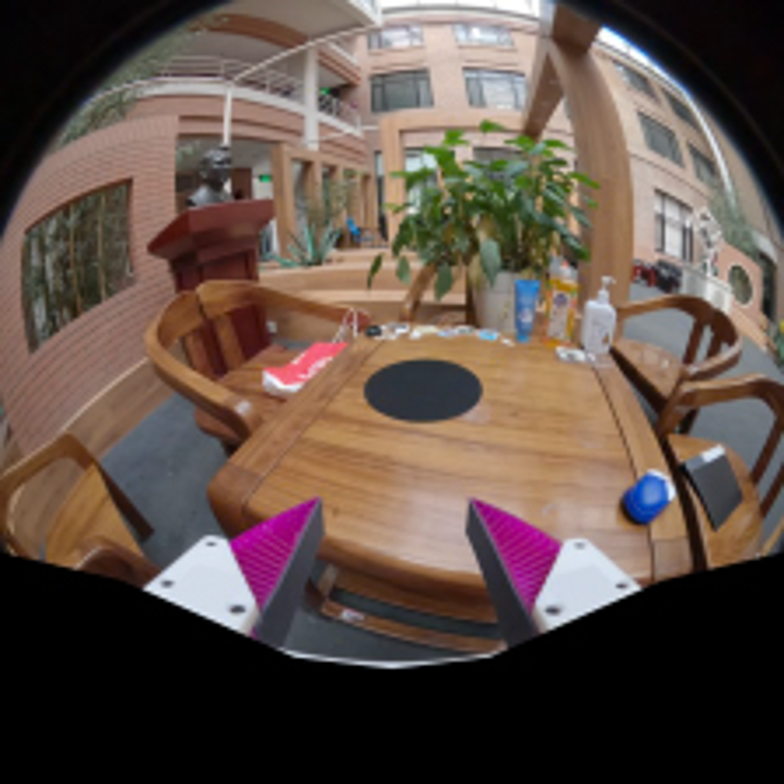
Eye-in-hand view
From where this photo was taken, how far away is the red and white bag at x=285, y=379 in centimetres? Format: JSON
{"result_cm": 84.8}

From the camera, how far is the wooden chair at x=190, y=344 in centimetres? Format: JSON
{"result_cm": 89.1}

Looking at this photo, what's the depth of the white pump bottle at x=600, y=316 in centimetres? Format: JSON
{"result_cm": 61.1}

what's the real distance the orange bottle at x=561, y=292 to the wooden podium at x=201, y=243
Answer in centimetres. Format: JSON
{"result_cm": 152.5}

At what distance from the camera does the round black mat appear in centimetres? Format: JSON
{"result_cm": 55.0}

